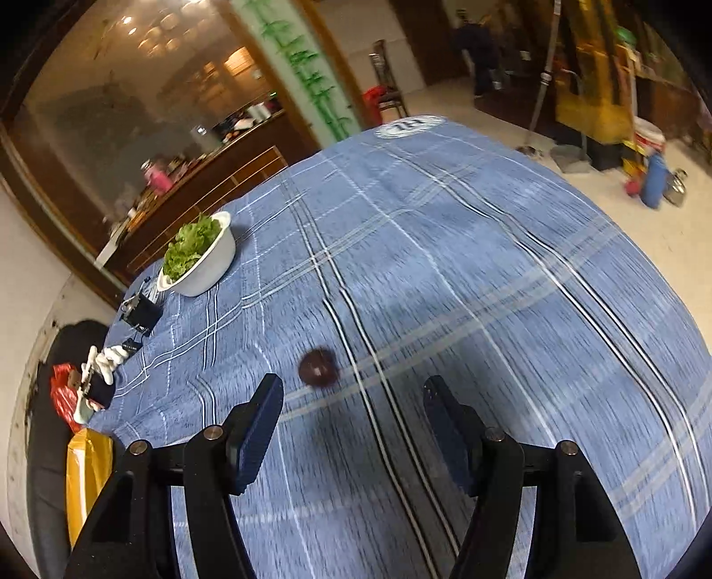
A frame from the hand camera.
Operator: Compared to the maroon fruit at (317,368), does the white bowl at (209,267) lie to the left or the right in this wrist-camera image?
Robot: left
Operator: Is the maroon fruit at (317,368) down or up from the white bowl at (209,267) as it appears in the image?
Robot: down
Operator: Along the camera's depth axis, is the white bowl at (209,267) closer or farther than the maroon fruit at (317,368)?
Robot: farther
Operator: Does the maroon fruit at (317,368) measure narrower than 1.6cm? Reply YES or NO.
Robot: NO
